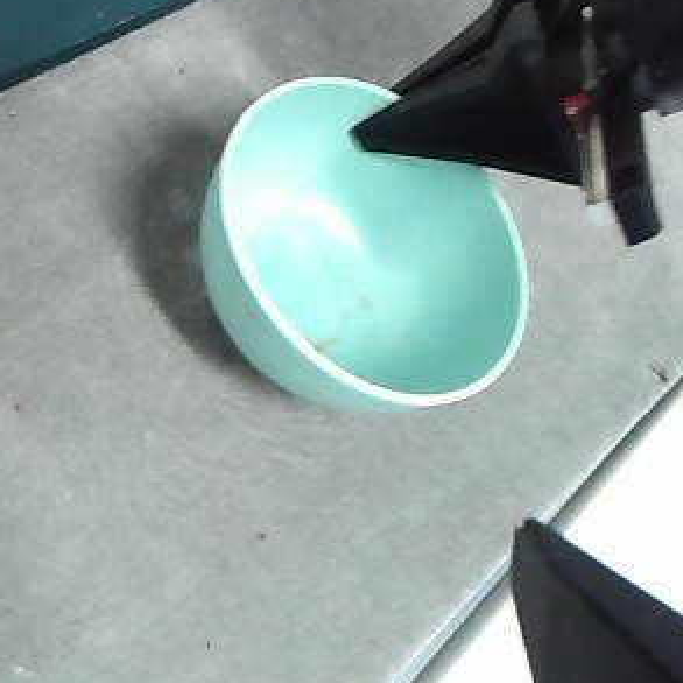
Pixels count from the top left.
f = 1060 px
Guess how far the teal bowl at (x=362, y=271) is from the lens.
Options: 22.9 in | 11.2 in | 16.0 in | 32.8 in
16.0 in

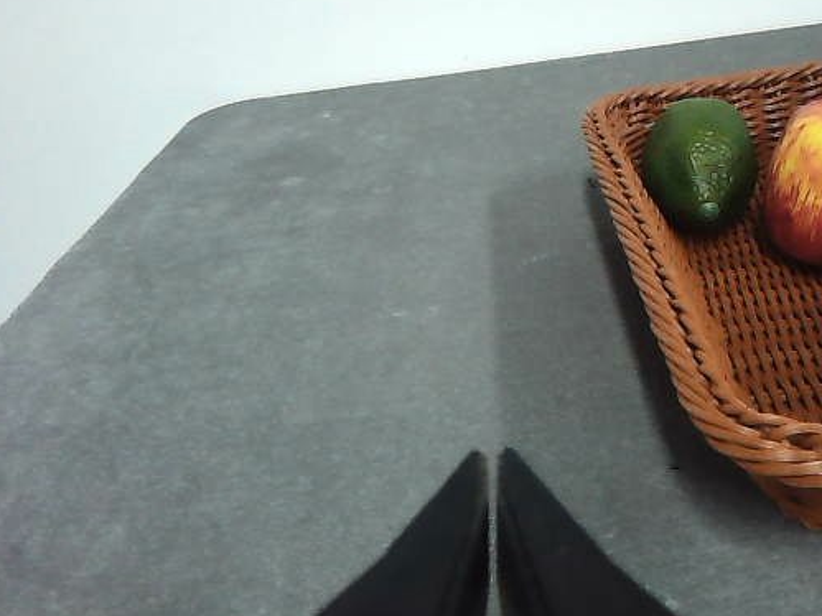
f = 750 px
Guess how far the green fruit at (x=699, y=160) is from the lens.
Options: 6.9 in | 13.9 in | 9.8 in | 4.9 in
13.9 in

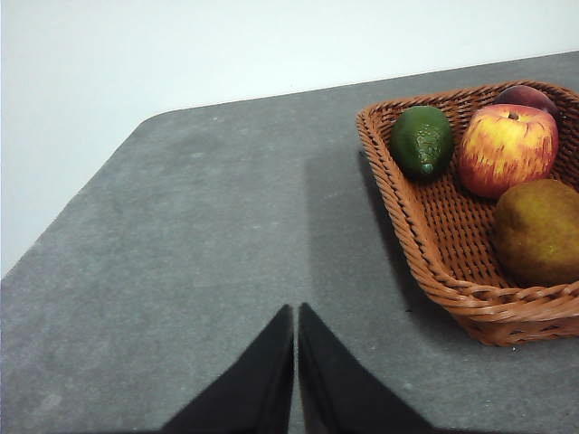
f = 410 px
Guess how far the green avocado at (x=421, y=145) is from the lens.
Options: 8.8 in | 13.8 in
13.8 in

